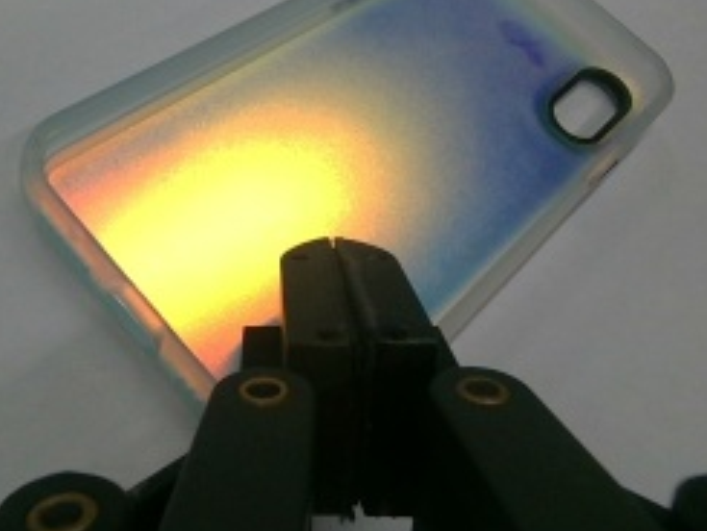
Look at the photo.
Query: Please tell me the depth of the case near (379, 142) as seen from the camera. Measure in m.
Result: Depth: 0.14m.
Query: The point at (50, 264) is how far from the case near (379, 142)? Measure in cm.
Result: I'd say 8cm.
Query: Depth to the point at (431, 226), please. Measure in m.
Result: 0.14m from the camera.
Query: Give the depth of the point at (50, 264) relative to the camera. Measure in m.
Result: Its depth is about 0.10m.
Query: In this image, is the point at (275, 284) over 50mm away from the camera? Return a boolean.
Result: True
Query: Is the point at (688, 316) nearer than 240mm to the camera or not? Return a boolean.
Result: True
